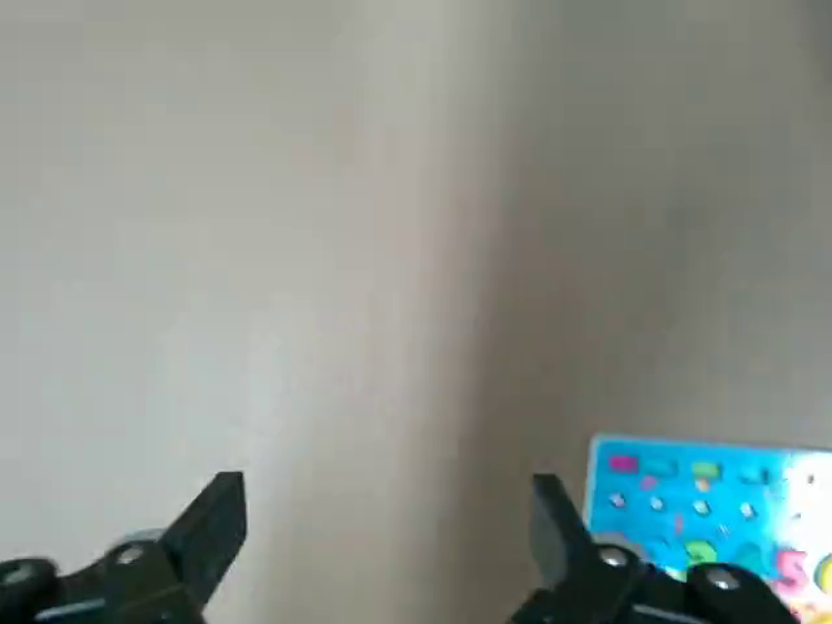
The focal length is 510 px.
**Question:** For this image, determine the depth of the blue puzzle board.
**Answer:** 42.2 cm.

